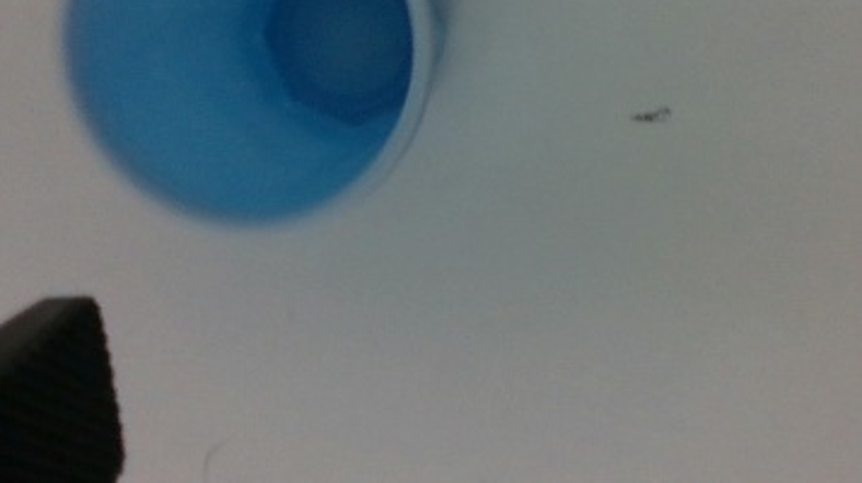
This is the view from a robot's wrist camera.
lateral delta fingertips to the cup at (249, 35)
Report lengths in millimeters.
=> left 65 millimetres
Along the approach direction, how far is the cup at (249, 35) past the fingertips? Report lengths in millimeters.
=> 150 millimetres
